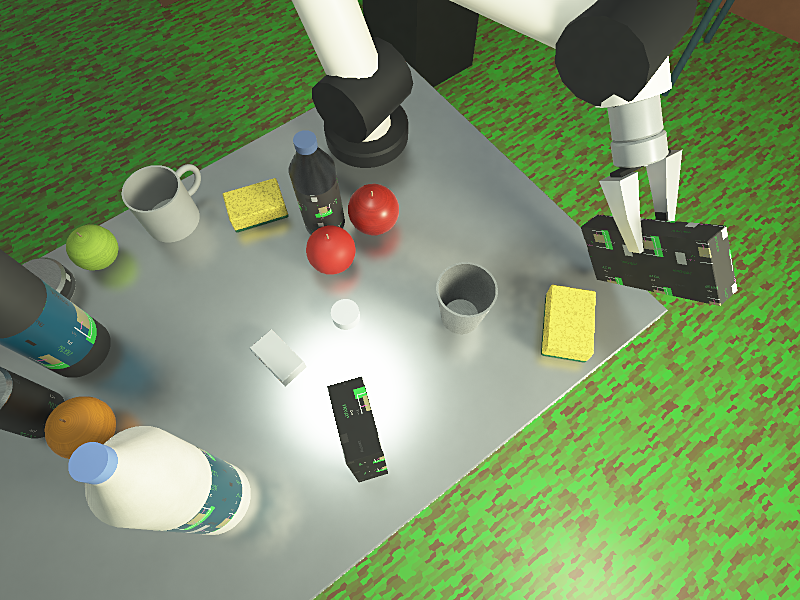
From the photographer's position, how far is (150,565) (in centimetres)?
66.6

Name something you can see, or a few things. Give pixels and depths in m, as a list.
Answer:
- cap (345, 314): 0.784 m

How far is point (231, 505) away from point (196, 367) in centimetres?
22.4

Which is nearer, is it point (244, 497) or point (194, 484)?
point (194, 484)

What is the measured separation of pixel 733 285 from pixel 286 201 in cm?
65.2

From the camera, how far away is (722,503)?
151.6 centimetres

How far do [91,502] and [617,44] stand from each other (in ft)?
2.186

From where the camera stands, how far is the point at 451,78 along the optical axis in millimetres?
2208

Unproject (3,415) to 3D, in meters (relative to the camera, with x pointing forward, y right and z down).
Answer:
(0.642, -0.470, 0.137)

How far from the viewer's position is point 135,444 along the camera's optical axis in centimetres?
46.3

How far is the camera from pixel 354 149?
0.892 m

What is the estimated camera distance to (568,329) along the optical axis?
753 mm

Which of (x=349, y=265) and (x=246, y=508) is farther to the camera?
(x=349, y=265)

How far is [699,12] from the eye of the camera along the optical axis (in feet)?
7.736

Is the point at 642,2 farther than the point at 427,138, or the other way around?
the point at 427,138

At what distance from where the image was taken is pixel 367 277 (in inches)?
32.72

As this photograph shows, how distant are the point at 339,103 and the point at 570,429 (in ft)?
3.950

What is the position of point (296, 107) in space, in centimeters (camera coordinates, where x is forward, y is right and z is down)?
(215.1, -41.1, -76.5)
